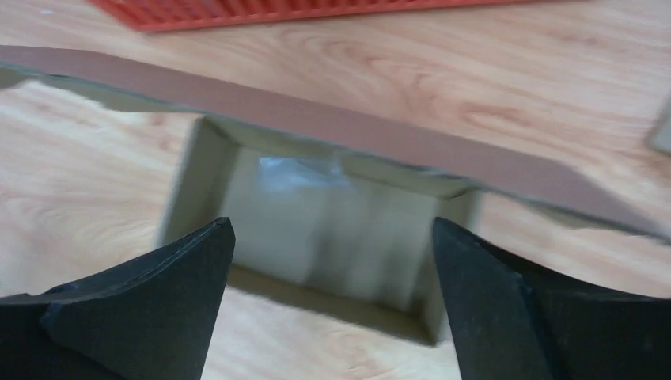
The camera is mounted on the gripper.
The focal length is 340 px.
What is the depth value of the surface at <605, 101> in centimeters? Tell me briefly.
I'd say 24.7 cm.

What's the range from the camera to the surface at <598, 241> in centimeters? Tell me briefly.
Roughly 23.5 cm.

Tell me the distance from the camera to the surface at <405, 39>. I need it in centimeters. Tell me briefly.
It's about 26.5 cm away.

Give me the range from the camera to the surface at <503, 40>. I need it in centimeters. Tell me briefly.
It's 25.9 cm away.

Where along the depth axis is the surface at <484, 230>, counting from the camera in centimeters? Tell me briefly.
It's about 24.2 cm away.

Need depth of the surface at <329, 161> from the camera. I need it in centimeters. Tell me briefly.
Maybe 25.5 cm.

